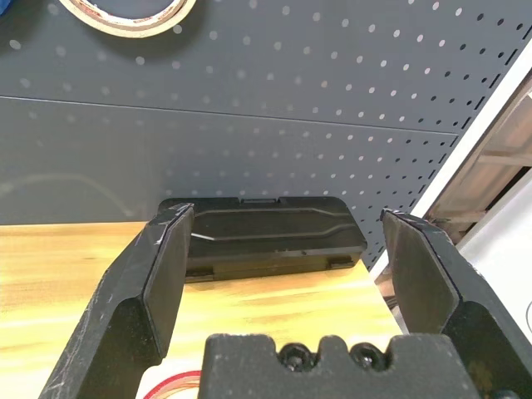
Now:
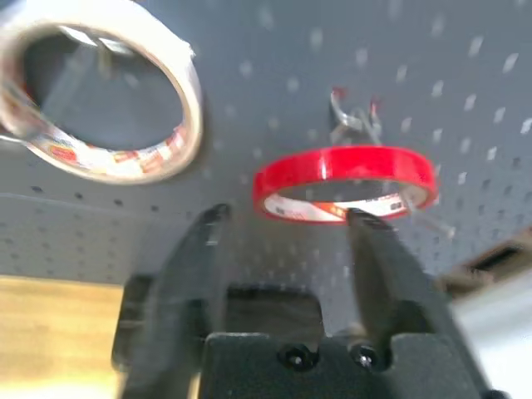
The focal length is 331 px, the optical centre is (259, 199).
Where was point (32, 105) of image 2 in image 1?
out of view
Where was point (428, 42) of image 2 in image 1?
out of view
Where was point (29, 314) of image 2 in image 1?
[69, 253]
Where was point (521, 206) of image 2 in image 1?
[494, 38]
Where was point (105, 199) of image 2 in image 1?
[121, 94]
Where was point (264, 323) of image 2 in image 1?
[294, 222]
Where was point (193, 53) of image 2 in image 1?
out of view
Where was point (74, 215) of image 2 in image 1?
[95, 123]
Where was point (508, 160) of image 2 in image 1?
out of view
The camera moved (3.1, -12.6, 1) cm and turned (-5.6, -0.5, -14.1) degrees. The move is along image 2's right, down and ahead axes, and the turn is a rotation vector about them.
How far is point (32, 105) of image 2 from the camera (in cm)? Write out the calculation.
In image 1: out of view, so can't triangulate
Depth: about 15.6 cm
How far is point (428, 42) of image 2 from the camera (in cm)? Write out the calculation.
In image 1: out of view, so can't triangulate
Depth: about 16.1 cm
